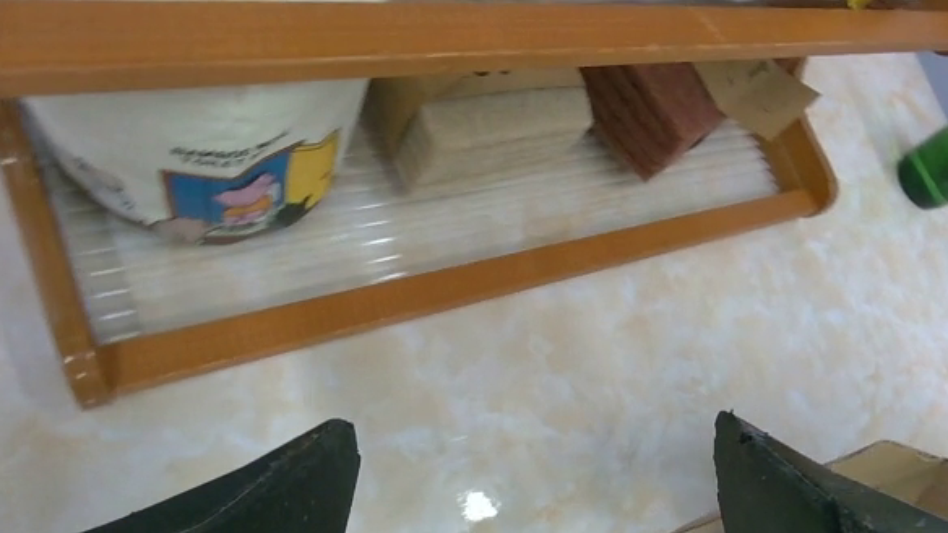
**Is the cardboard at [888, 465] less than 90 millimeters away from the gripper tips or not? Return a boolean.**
false

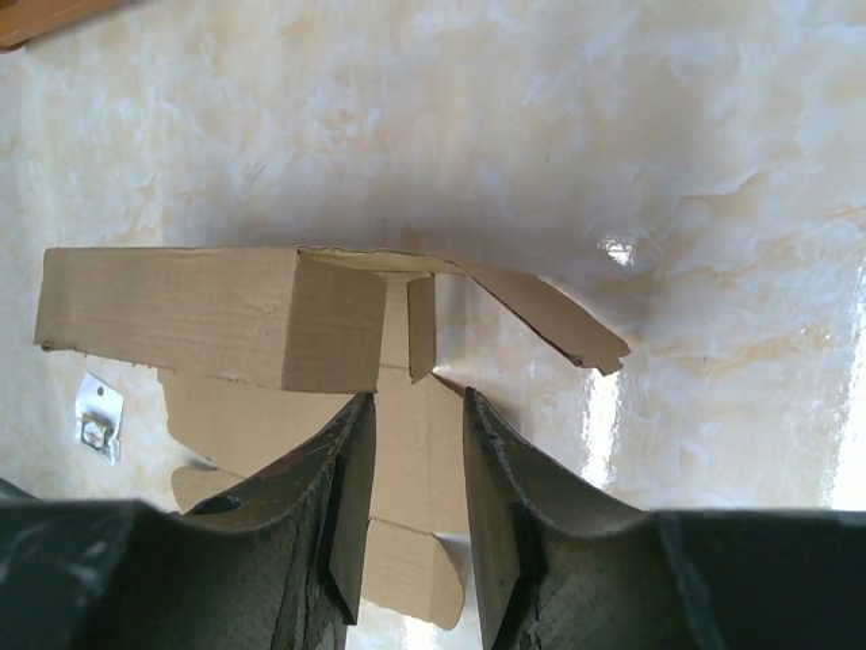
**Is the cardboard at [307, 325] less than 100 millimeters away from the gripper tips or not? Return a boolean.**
true

